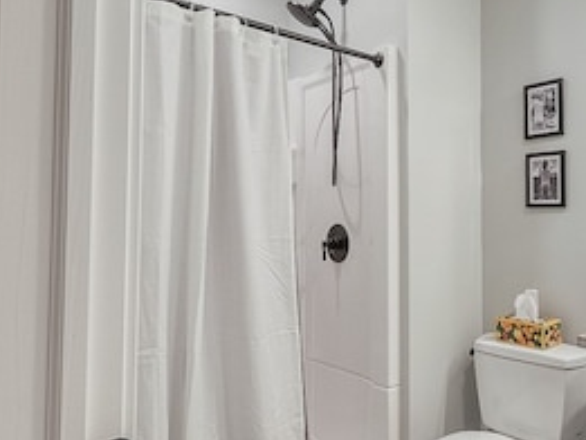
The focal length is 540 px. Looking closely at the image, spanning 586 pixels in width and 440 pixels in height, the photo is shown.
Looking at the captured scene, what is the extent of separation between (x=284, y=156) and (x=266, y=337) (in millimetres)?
598

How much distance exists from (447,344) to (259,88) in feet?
4.11

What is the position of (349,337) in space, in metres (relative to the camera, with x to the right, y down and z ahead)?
(0.27, 0.50, 2.31)

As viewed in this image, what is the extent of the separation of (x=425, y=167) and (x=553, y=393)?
98cm

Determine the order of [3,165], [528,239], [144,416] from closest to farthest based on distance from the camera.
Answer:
[3,165] → [144,416] → [528,239]

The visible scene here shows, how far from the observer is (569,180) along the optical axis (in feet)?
6.21

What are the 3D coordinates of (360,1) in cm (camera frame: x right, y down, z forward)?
(32, -96, 233)

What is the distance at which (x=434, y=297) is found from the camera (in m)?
2.13

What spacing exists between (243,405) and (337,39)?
1.61 meters

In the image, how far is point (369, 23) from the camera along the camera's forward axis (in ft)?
7.45

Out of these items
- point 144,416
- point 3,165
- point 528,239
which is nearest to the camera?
point 3,165

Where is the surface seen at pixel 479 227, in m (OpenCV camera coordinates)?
(0.85, 0.04, 2.28)

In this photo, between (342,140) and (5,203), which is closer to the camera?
(5,203)

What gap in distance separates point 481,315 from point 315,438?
3.12 ft

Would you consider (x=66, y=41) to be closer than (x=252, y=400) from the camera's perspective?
Yes

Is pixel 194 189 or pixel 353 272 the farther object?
pixel 353 272

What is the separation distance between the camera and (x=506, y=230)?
2.16m

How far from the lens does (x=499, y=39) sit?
2.18 meters

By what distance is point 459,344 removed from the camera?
2.20m

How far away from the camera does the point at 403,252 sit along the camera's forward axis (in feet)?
6.91

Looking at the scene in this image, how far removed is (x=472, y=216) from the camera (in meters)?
2.26

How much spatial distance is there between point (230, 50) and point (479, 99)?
3.68 feet

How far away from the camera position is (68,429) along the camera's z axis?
677 mm
